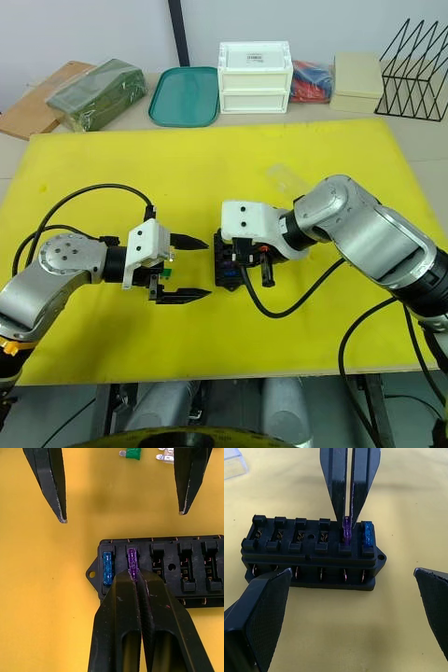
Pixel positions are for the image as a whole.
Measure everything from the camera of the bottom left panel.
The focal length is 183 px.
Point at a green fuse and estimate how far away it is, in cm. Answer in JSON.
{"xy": [132, 454], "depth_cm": 15.0}
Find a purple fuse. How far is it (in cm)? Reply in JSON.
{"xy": [131, 560], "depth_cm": 11.0}
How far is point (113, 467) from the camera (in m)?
0.15
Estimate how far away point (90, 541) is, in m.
0.14
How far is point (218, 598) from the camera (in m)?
0.12
